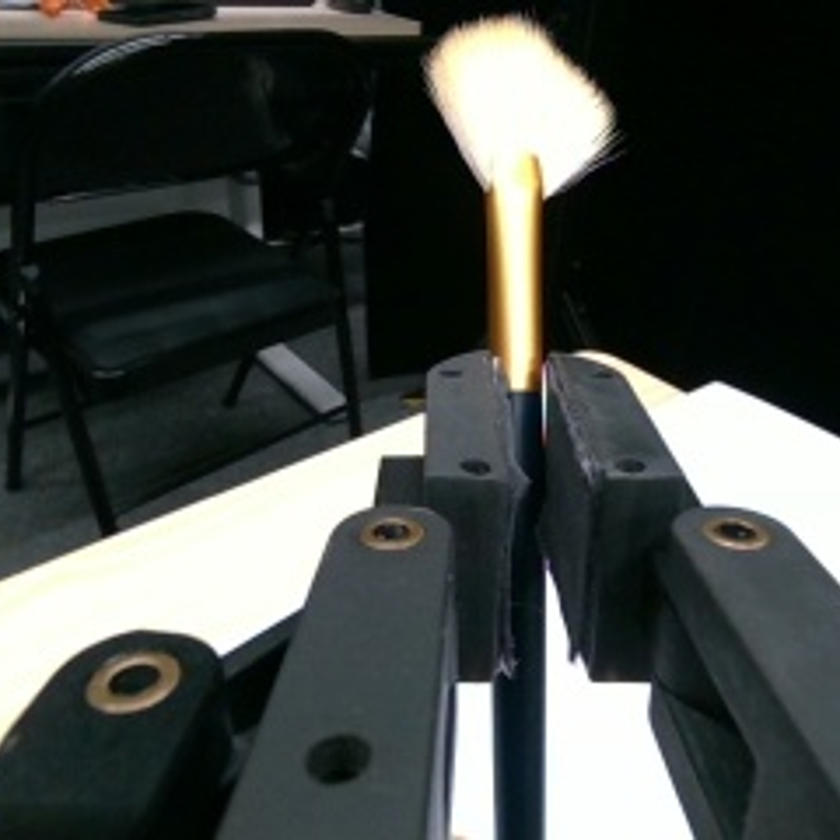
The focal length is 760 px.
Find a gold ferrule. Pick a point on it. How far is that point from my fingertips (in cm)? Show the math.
Where the fingertips would meet: pixel (534, 470), depth ~ 11.4 cm
Gold ferrule: pixel (512, 201), depth ~ 10.0 cm
Forward = object depth - fingertip depth = 10.0 - 11.4 = -1.4 cm
Right of the fingertips ~ -0.4 cm
Down from the fingertips ~ -3.6 cm
Straight-line distance = sqrt(forward**2 + right**2 + down**2) = sqrt((-1.4)**2 + (-0.4)**2 + (-3.6)**2) = 3.9 cm
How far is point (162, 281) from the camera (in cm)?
103.7
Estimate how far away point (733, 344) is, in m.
1.12
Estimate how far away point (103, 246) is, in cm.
110.7
